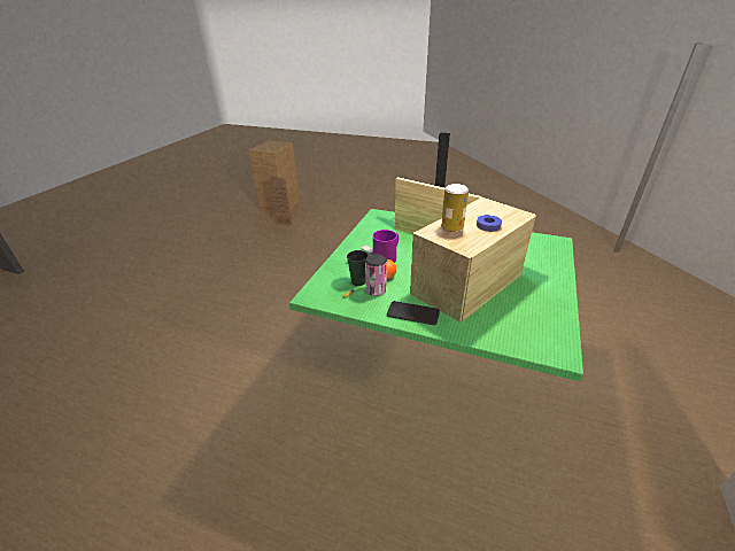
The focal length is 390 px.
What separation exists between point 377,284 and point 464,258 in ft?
0.99

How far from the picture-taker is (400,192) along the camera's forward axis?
4.932ft

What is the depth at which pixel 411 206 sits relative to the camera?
150.2cm

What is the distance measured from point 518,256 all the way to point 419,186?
1.450ft

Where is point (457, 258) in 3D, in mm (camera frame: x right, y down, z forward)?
(241, -44, 1039)

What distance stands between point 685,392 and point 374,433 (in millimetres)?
1545

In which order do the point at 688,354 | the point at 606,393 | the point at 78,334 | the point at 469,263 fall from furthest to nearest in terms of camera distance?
the point at 78,334, the point at 688,354, the point at 606,393, the point at 469,263

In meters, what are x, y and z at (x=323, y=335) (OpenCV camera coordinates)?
(-0.261, 0.356, 2.299)

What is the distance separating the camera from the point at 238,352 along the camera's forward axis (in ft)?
7.21

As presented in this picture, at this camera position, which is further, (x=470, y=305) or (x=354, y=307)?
(x=354, y=307)

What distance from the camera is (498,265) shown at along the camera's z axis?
45.53 inches

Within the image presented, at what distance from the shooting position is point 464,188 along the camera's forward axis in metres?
1.07

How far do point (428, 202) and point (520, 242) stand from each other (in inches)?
15.23

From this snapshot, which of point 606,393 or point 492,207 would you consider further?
point 606,393

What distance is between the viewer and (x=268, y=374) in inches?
81.22

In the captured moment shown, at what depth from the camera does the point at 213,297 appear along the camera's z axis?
262.3 centimetres

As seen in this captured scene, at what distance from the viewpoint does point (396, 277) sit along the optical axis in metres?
1.33
